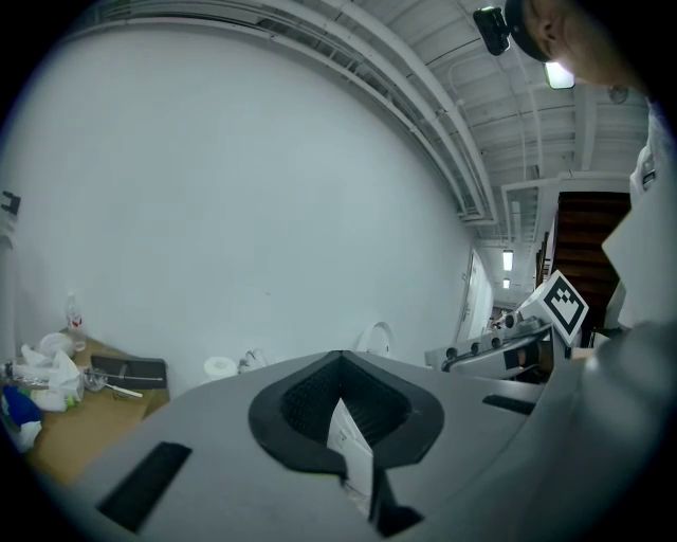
Input: 20 centimetres: is point (233, 360) farther than that from the camera?
[a] No
[b] Yes
Output: b
Input: How far does point (237, 144) lie from the point of view of this shot?
[a] 75 centimetres
[b] 52 centimetres
Output: b
Input: What's the spatial distance between point (449, 322) and point (233, 360)?
[a] 249 centimetres
[b] 467 centimetres
Output: a
Input: How far away from the viewer does point (452, 174) sit?
[a] 145 centimetres
[b] 358 centimetres
[c] 228 centimetres
Output: a
